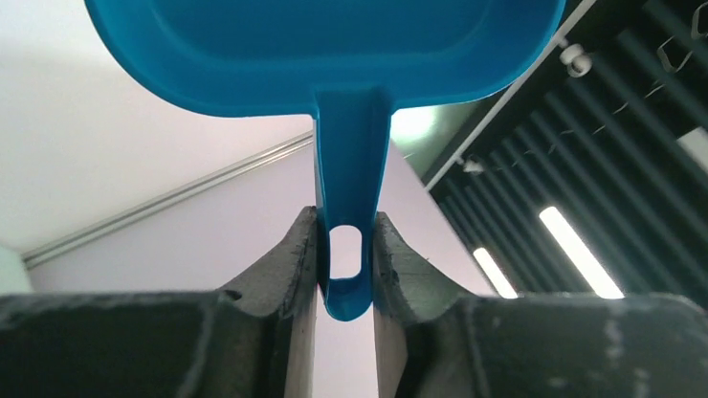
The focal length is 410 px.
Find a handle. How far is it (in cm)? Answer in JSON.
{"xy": [353, 120], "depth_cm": 11.2}
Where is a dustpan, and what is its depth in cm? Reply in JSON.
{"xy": [342, 30], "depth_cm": 11.8}
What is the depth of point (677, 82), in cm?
158.4
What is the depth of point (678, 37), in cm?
153.4
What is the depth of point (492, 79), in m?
0.12
